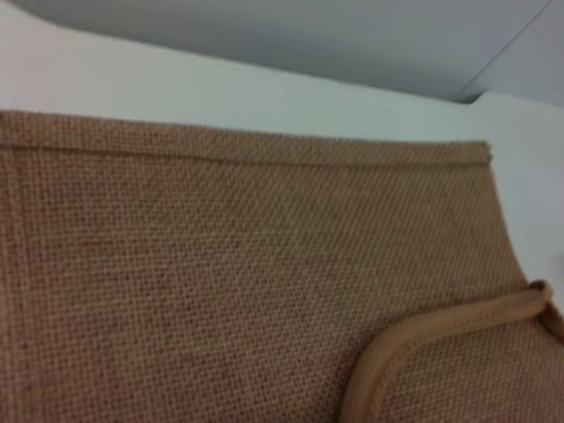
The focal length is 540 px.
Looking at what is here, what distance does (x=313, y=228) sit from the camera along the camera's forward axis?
0.221 meters

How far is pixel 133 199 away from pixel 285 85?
11.9 cm

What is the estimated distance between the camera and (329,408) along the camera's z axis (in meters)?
0.187

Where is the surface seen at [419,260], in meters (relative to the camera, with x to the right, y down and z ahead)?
(0.064, 0.021, 0.243)

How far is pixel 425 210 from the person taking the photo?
260 mm

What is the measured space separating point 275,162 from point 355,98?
0.095 metres

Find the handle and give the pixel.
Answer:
(423, 339)

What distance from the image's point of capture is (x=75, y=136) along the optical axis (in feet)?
0.611

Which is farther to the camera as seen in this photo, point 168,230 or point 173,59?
point 173,59

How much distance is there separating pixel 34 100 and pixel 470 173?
0.214 meters

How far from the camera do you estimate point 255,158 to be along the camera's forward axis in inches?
8.73

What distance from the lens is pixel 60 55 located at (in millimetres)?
215

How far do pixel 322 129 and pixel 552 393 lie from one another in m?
0.161

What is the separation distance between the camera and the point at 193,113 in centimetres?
23.2

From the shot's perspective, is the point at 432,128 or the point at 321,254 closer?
the point at 321,254

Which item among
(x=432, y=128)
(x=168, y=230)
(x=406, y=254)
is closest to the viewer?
(x=168, y=230)

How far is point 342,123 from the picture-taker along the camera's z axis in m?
0.279

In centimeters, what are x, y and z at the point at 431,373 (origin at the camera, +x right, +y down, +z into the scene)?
(6.2, 6.4, 21.6)
